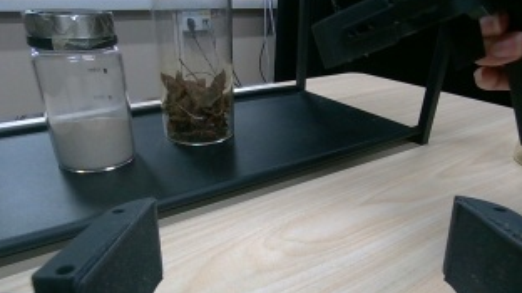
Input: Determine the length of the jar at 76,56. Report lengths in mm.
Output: ~104 millimetres
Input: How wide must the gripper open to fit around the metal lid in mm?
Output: ~21 millimetres
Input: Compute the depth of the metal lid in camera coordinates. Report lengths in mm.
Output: ~223 millimetres
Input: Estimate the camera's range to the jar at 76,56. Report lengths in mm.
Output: ~229 millimetres
